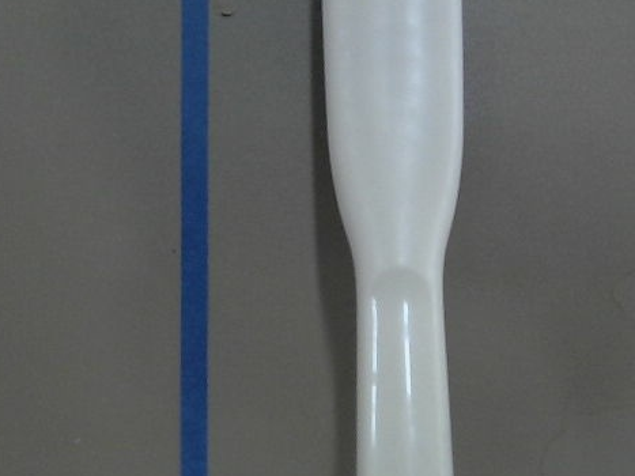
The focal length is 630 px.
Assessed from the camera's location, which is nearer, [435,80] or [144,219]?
[435,80]

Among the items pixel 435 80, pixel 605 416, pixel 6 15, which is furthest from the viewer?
pixel 6 15

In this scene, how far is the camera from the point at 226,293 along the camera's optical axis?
23.6 cm

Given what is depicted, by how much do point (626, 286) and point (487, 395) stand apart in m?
0.065

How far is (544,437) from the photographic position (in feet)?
0.740

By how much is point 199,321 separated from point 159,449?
0.164ft

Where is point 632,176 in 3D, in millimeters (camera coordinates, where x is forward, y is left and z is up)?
(227, -116, 23)

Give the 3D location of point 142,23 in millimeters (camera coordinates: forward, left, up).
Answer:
(241, 65, 79)

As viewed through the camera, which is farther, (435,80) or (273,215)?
(273,215)

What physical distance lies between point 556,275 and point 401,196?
82 mm

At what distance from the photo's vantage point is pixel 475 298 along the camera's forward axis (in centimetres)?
22.9

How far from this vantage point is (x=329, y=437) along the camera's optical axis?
231 mm

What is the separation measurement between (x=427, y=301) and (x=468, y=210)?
65 millimetres

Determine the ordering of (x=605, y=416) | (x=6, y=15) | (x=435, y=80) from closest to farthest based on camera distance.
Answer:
1. (x=435, y=80)
2. (x=605, y=416)
3. (x=6, y=15)

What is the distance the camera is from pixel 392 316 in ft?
0.573

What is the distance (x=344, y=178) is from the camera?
0.191 metres

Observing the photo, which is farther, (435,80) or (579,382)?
(579,382)

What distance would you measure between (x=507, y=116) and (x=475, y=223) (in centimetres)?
4.1

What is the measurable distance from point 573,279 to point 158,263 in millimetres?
154

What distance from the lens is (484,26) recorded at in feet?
0.763

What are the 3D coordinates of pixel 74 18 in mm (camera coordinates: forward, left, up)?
(243, 90, 82)

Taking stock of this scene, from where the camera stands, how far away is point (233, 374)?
23.4cm

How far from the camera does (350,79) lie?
0.641 feet
